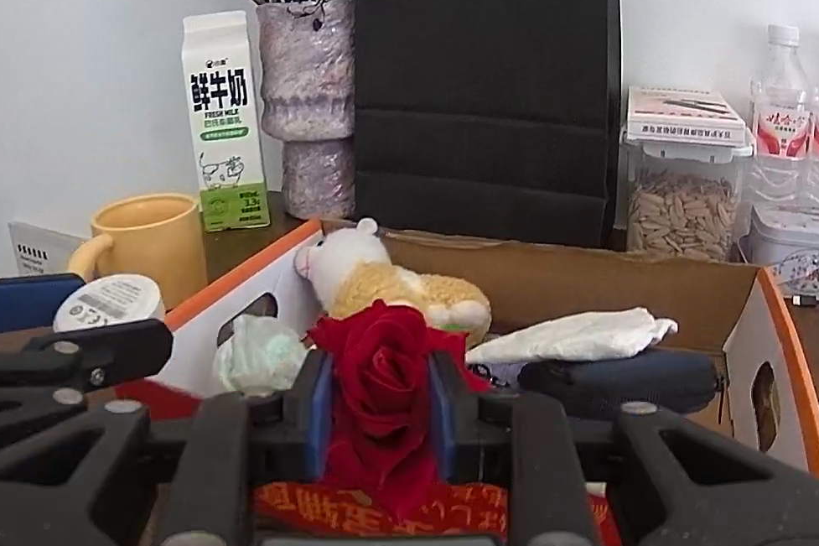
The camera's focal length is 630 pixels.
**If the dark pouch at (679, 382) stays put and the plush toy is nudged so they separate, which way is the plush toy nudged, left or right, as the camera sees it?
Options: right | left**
left

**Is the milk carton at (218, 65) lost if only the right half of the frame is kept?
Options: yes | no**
yes

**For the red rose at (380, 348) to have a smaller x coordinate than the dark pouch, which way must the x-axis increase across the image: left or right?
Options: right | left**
right

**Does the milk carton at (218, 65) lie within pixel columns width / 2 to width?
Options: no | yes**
no

